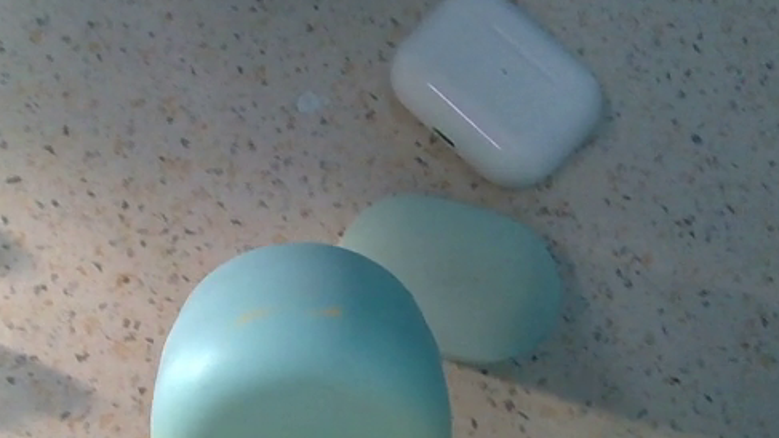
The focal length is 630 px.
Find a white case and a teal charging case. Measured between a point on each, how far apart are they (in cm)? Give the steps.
White case: at (498, 87), depth ≈ 17.9 cm
Teal charging case: at (303, 405), depth ≈ 7.0 cm
Difference in the image plane ≈ 8.6 cm
Depth difference = 17.9 − 7.0 = 10.9 cm
Total distance = √(difference in the image plane² + depth difference²) = √(8.6² + 10.9²) = 13.9 cm
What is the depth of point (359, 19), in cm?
20.5
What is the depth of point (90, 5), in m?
0.204
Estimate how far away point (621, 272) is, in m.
0.190
